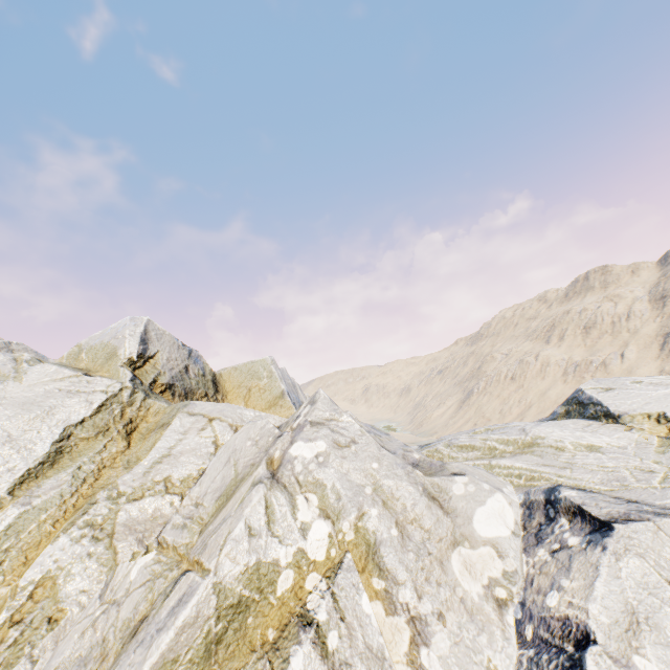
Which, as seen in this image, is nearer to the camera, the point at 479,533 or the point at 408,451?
the point at 479,533

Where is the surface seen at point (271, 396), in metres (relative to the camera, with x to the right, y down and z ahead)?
(-3.15, 3.04, 16.66)

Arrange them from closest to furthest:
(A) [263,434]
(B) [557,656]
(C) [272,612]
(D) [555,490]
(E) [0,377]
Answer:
(B) [557,656], (C) [272,612], (D) [555,490], (A) [263,434], (E) [0,377]

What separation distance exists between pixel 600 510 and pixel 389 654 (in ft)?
12.2

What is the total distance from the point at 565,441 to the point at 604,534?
8.26 m

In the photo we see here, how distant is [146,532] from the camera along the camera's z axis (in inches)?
330

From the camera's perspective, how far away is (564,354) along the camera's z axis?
6888 centimetres

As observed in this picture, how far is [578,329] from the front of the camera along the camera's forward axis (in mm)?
74125

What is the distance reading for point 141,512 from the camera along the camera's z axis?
870 centimetres

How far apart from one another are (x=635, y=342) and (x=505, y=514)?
70410mm

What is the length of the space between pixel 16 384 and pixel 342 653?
1256 cm

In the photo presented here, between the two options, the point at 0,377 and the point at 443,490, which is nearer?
the point at 443,490

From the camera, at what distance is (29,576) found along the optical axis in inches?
289

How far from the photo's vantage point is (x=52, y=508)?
8.57 metres

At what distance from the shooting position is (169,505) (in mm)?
8883

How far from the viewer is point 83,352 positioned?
13.8m

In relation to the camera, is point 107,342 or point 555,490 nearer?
point 555,490

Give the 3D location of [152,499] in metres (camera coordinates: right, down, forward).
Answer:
(-4.86, 4.39, 8.91)

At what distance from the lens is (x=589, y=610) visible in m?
3.98

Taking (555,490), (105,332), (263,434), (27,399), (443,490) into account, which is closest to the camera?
(443,490)

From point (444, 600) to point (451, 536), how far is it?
0.84 meters

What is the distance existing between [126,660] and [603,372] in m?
67.7

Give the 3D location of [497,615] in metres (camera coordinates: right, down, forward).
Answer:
(1.96, 3.36, 4.02)
